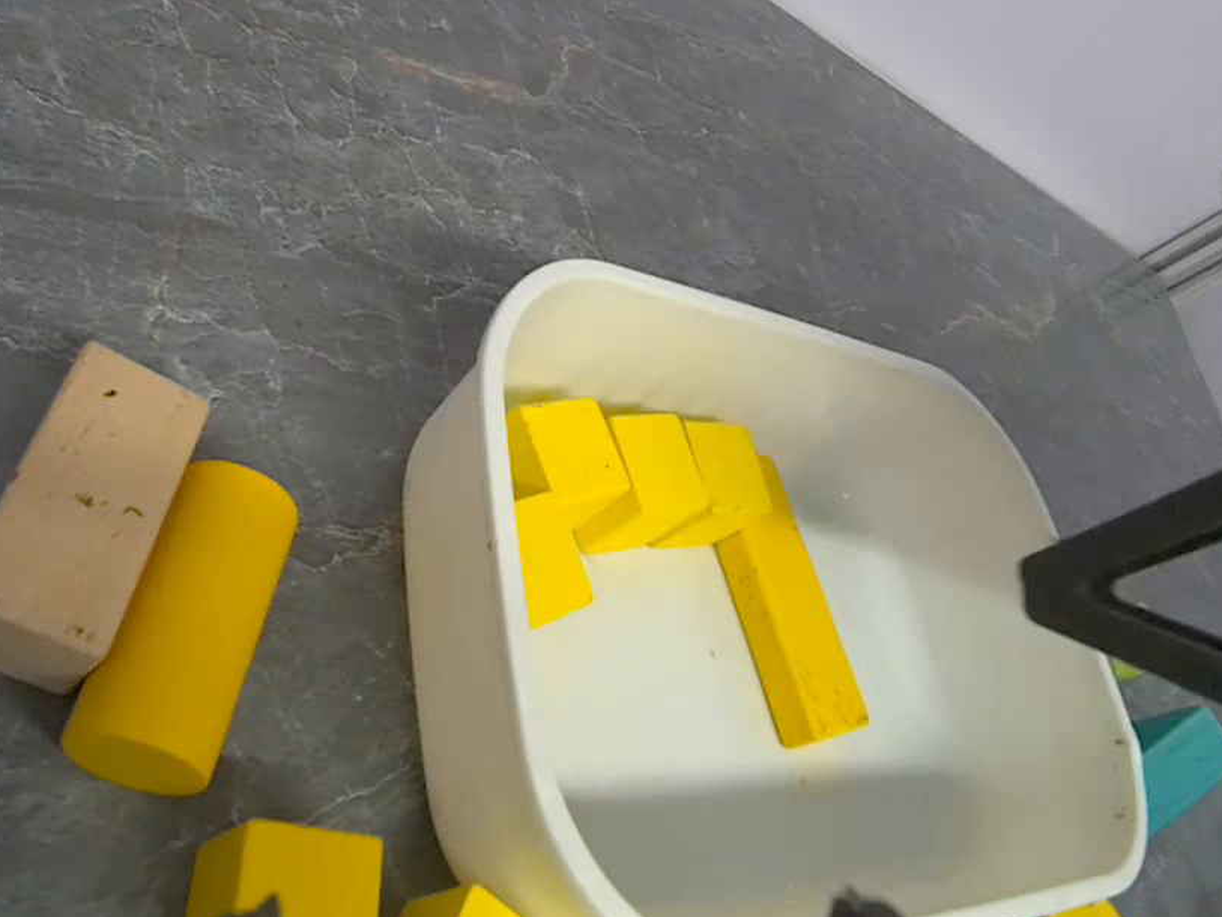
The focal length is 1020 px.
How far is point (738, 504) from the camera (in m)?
0.331
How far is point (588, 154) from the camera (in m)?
0.413
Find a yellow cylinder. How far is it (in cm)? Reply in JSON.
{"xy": [154, 704], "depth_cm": 19.6}
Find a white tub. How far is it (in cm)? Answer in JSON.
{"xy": [675, 842], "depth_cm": 28.9}
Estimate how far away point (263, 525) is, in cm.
22.6
